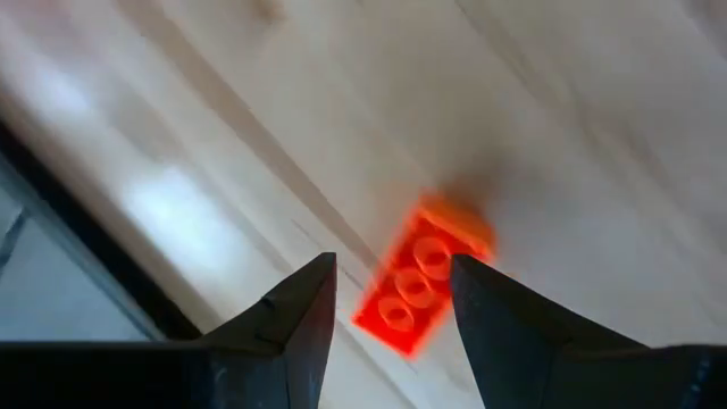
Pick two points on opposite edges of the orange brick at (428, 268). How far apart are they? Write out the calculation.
Physical size ≈ 6.3 cm
Opposite edges: (382, 340), (467, 210)
Size in pixels = √((467 − 382)² + (340 − 210)²) = 155 px
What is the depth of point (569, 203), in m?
0.130
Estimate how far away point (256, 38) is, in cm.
14.6
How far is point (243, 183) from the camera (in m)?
0.177
